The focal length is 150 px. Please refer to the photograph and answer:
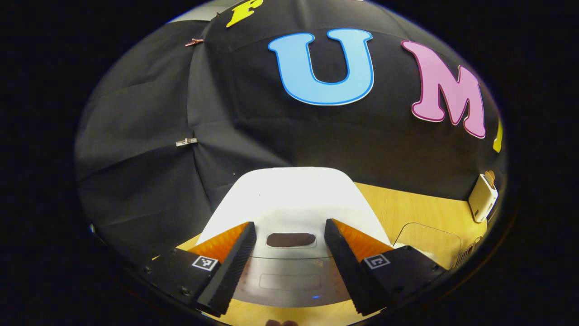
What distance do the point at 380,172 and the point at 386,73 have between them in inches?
14.92

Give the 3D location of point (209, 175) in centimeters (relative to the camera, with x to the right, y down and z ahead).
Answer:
(-40.6, 4.8, 65.3)

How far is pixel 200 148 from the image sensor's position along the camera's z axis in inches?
23.41

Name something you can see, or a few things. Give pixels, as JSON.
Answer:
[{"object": "dark oval button", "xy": [291, 239]}, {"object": "rice cooker", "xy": [294, 203]}]

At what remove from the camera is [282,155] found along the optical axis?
24.46 inches

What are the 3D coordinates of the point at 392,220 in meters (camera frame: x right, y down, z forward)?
(0.332, 0.193, 0.350)

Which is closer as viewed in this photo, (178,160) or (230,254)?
(230,254)

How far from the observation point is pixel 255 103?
49.9cm

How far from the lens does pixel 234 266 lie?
0.074 meters

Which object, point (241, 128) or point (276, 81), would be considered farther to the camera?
point (241, 128)

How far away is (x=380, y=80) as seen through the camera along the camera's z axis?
0.851ft

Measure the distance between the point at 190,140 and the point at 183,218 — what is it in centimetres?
46.8

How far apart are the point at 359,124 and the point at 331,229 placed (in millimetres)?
370

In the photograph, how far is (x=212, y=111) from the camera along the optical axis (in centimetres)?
56.2

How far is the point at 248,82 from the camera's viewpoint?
44.9 cm

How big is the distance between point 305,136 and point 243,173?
0.403 m

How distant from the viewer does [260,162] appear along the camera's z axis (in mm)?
678

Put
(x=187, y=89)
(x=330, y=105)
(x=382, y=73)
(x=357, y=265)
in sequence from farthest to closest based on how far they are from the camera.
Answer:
1. (x=187, y=89)
2. (x=330, y=105)
3. (x=382, y=73)
4. (x=357, y=265)
